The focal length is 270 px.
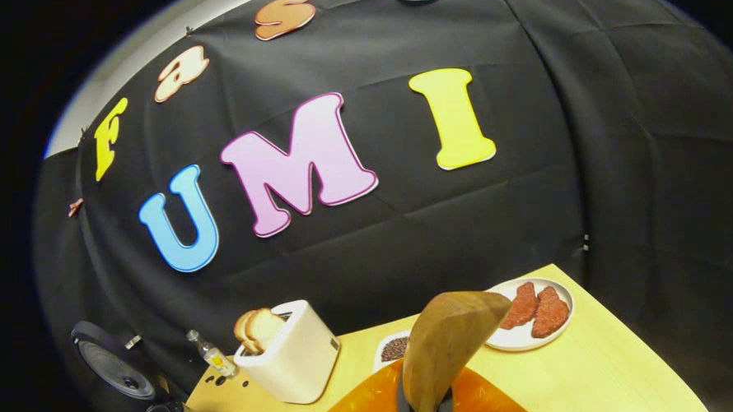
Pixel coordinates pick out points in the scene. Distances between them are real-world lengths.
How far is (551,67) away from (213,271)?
1.22m

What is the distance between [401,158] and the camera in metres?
0.64

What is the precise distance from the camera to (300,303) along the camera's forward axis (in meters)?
0.53

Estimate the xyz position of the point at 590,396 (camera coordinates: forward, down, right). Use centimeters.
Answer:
(15.2, 26.9, 27.2)

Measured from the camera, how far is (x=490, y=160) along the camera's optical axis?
24.79 inches

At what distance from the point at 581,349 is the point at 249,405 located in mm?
728

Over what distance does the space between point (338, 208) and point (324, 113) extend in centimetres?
27.8

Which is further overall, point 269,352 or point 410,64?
point 410,64

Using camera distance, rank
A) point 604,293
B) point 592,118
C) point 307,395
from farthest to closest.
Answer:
1. point 604,293
2. point 592,118
3. point 307,395

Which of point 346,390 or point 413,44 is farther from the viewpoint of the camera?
point 413,44

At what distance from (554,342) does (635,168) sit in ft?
1.81

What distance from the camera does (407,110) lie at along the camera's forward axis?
2.054 ft

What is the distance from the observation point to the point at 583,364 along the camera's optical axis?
211mm

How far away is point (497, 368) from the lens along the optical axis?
0.984 ft

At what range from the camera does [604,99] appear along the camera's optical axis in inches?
16.87

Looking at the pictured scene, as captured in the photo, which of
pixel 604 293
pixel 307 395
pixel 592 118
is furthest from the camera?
pixel 604 293

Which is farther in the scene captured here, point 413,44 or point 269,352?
point 413,44

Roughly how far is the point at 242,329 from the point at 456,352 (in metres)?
0.48

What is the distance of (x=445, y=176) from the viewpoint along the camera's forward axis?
0.64 meters

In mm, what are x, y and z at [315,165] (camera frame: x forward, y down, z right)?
(649, -115, -128)

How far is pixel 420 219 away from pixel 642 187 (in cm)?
62.0

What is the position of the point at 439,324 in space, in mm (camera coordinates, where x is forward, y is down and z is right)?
(73, 42, 22)

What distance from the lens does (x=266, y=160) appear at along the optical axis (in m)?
0.65
